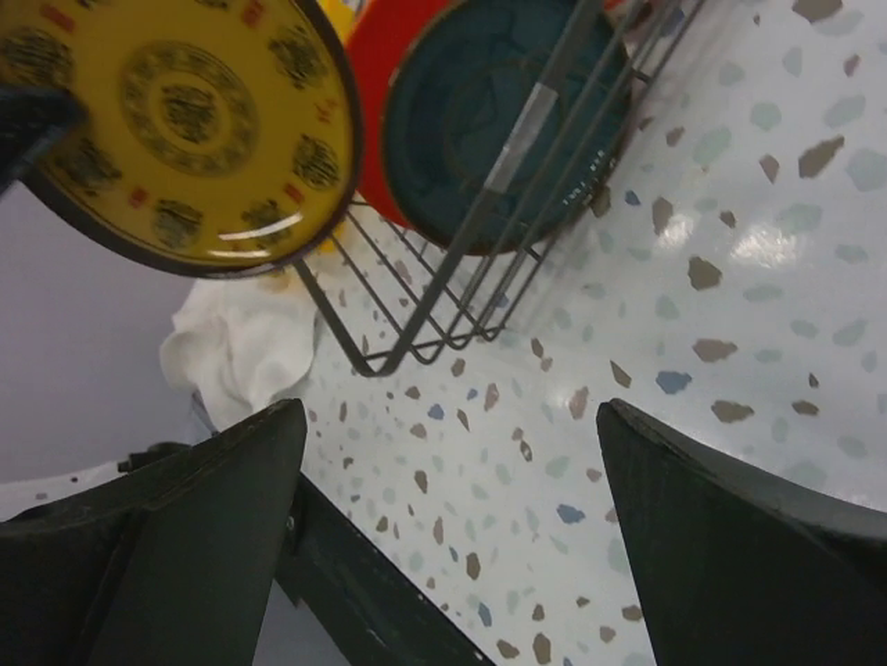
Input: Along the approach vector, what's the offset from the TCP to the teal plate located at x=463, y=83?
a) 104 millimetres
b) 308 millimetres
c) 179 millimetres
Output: c)
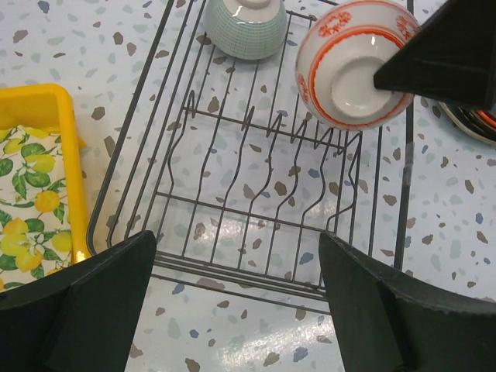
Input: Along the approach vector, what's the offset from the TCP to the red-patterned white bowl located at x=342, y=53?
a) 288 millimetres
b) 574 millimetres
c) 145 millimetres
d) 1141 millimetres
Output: c)
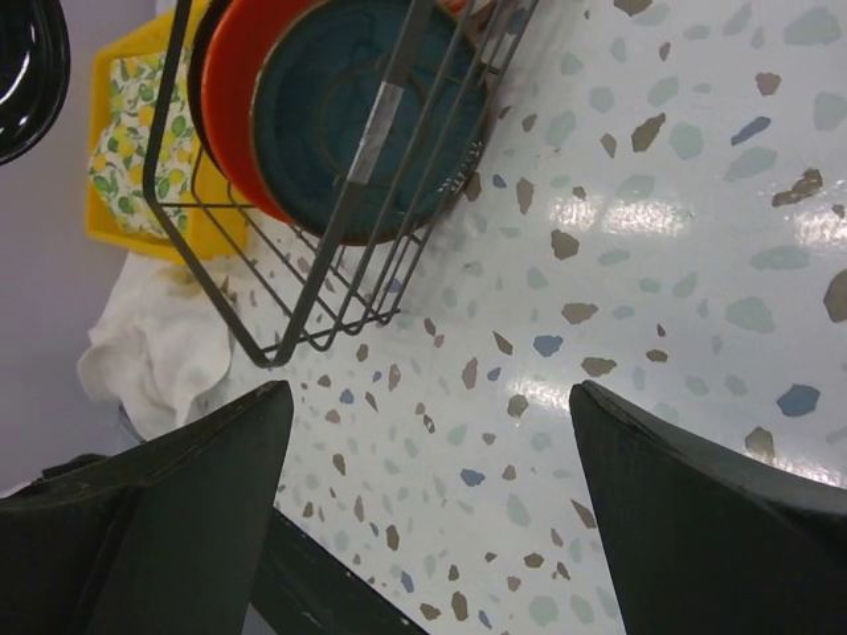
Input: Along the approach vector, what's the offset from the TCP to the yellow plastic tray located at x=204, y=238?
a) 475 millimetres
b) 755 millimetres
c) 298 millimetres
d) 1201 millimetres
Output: c)
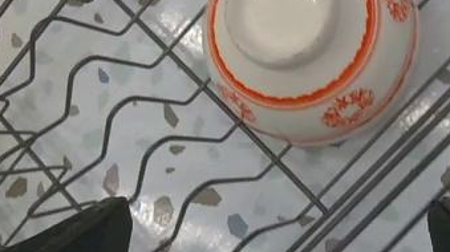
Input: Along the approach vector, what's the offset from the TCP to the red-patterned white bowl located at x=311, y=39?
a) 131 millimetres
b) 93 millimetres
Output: b)
